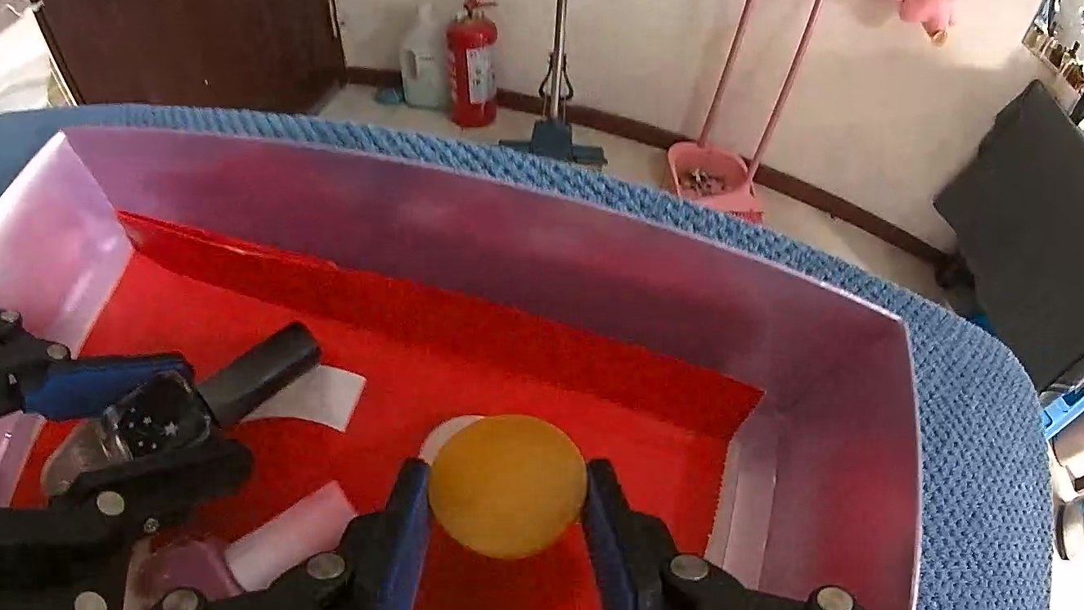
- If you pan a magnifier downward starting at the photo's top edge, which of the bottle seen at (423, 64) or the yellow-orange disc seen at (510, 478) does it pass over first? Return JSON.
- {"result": "the bottle"}
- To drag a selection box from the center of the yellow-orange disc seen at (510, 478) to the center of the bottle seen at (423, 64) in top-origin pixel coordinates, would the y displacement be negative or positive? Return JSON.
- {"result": "negative"}
